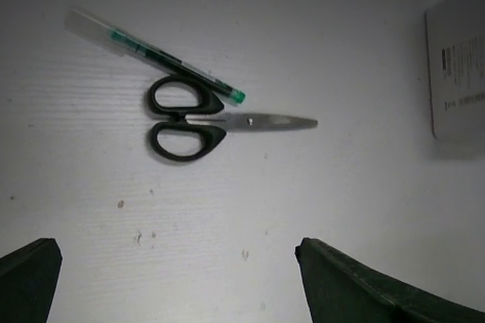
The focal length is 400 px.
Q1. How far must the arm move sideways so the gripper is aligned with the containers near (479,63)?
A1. Right: 275 mm

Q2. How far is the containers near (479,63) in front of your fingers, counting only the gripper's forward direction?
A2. 255 mm

